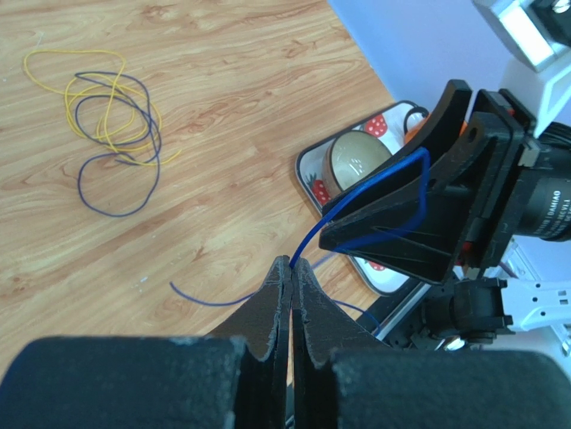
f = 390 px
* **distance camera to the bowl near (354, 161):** 61.6 cm
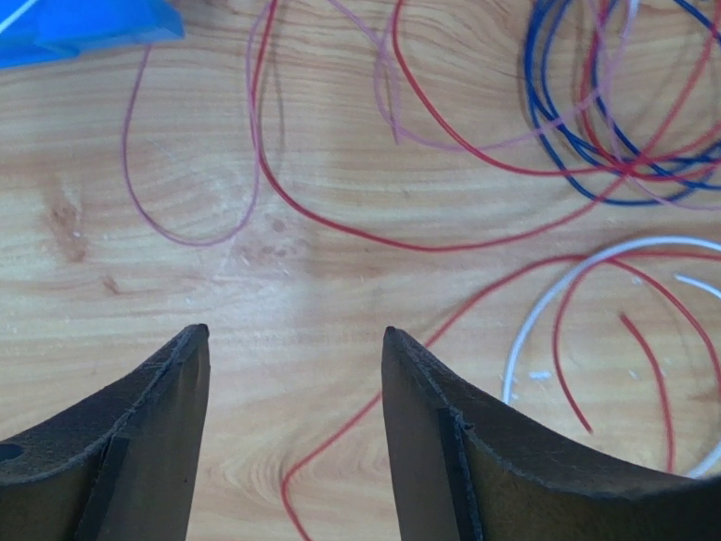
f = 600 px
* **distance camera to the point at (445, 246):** 25.1 cm
